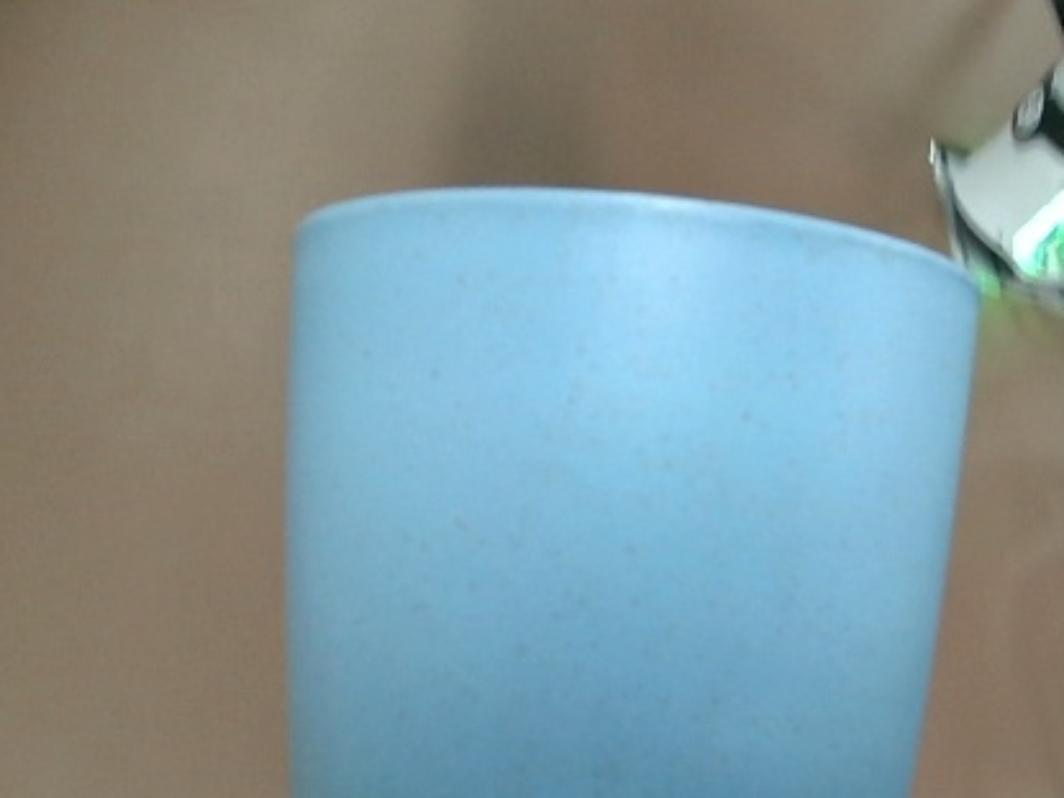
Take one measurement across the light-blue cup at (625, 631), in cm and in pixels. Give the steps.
True span ≈ 6.8 cm
Endpoints: (290, 631), (937, 631)
Span in pixels = 937 − 290 = 647 px
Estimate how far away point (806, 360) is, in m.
0.089
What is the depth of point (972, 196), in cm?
104.0
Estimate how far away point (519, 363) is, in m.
0.085
